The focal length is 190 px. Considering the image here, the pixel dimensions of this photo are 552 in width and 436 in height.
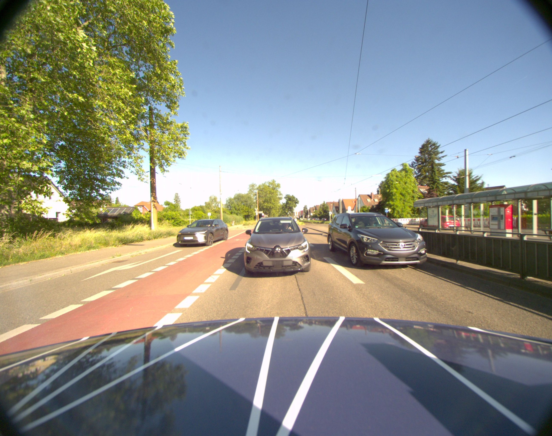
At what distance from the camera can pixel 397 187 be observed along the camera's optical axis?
39897mm

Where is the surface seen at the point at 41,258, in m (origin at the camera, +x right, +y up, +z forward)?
(-9.04, -1.46, 7.44)

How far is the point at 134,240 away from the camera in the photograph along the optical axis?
11869 millimetres

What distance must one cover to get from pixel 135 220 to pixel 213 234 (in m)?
25.4

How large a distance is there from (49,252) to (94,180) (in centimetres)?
641

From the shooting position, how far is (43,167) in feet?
24.3

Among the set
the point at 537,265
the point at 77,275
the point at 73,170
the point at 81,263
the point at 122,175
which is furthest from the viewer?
the point at 73,170

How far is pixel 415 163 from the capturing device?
71.3m

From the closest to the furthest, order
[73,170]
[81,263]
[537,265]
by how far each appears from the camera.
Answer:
1. [537,265]
2. [81,263]
3. [73,170]

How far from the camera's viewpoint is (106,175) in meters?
11.2

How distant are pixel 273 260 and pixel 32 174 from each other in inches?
465

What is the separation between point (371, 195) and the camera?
235 feet

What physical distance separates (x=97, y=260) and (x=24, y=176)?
378 cm

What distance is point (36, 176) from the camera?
8466mm

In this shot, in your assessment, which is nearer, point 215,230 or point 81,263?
point 81,263

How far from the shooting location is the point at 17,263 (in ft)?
22.0

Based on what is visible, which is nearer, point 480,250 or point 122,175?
point 480,250

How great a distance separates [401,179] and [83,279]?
47056 mm

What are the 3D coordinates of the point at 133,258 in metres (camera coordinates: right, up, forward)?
(-6.58, -1.76, 8.88)

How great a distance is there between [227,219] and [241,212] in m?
24.6

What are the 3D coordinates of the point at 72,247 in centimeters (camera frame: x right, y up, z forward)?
(-929, -126, 879)

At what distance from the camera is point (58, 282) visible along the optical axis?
565cm

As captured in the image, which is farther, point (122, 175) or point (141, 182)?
point (141, 182)
